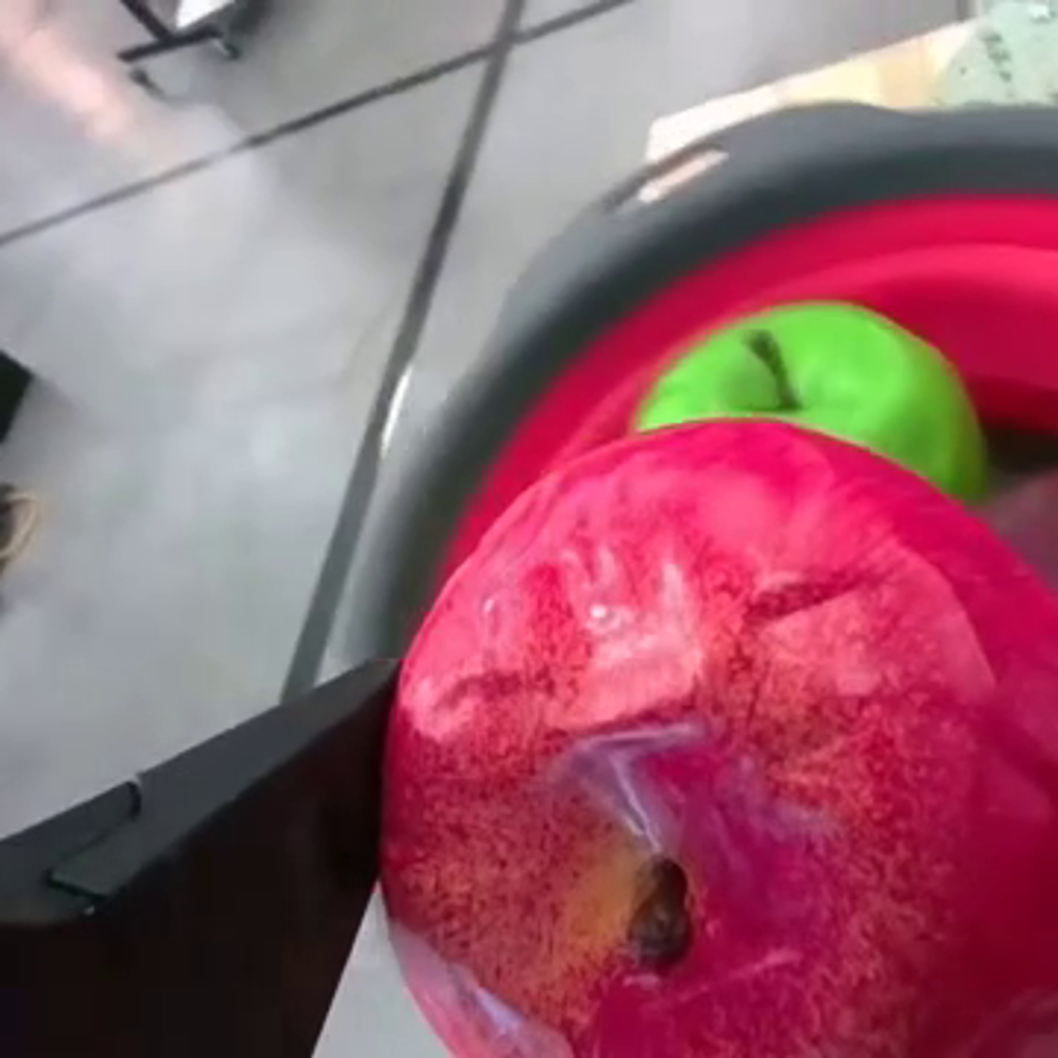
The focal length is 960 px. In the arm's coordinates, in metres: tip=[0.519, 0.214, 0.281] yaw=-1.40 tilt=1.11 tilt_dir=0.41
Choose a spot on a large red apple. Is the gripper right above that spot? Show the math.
Large red apple: pixel (765, 818)
Where the gripper would land: (754, 703)
Error right in the picture ≈ 0.009 m
Error up in the picture ≈ -0.026 m
Picture right, in the arm's axes = (cos(yaw), sin(yaw)) = (cos(-1.40), sin(-1.40)) = (0.170, -0.985)
Picture up, in the arm's axes = (-sin(yaw), cos(yaw)) = (0.985, 0.170)
Move = error right * picture right + error up * picture up = 0.009 * (0.170, -0.985) + (-0.026) * (0.985, 0.170) = (-0.024, -0.013) m
Target = tip + move = (0.519, 0.214) + (-0.024, -0.013) = (0.495, 0.201) m
Length of the move = sqrt((-0.024)^2 + (-0.013)^2) = 0.027 m
Lined up (within 0.02 m)? 0.027 >= 0.02, so no
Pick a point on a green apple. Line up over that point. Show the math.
Green apple: pixel (818, 365)
Where the gripper would land: (754, 703)
Error right in the picture ≈ 0.006 m
Error up in the picture ≈ 0.094 m
Picture right, in the arm's axes = (cos(yaw), sin(yaw)) = (cos(-1.40), sin(-1.40)) = (0.170, -0.985)
Picture up, in the arm's axes = (-sin(yaw), cos(yaw)) = (0.985, 0.170)
Move = error right * picture right + error up * picture up = 0.006 * (0.170, -0.985) + 0.094 * (0.985, 0.170) = (0.094, 0.010) m
Target = tip + move = (0.519, 0.214) + (0.094, 0.010) = (0.613, 0.224) m
Length of the move = sqrt(0.094^2 + 0.010^2) = 0.095 m
Already lined up (within 0.02 m)? 0.095 >= 0.02, so no
